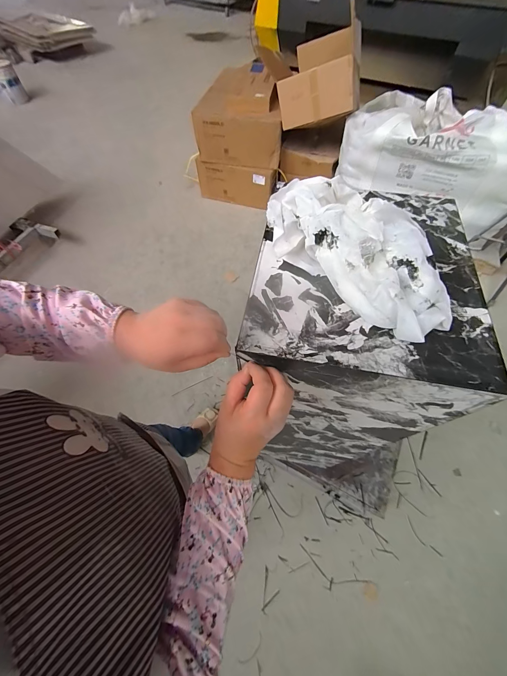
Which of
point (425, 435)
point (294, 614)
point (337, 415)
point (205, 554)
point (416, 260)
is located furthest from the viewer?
point (425, 435)

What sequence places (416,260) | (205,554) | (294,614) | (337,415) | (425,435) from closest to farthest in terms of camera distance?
(205,554) < (416,260) < (337,415) < (294,614) < (425,435)

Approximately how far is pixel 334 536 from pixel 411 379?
3.614 ft

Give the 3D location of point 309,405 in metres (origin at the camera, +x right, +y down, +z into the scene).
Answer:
(0.093, 0.113, 0.452)

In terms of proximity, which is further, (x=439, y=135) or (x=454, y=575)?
(x=439, y=135)

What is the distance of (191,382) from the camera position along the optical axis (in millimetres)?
1428

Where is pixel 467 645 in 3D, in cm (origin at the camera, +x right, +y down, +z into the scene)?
(69.2, 99.5, 87.4)

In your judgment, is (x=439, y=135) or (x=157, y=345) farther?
(x=439, y=135)

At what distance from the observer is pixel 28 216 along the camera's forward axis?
6.439 feet

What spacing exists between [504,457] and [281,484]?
95.9 centimetres

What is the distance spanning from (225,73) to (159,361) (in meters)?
2.403

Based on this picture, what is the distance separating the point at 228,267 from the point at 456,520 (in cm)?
166.1

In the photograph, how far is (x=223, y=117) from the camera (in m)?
1.708

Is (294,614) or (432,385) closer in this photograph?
(432,385)

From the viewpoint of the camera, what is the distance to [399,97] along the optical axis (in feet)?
6.391

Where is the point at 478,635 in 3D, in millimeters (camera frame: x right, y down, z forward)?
(730, 967, 879)

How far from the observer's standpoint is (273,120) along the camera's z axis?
5.442 feet

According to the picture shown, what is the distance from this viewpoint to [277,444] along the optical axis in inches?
31.63

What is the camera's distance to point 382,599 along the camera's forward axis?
97.2cm

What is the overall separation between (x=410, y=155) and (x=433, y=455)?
1.503 meters

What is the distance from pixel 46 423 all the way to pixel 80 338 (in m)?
0.095

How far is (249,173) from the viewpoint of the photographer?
6.257 feet

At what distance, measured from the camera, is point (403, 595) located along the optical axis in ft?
3.204
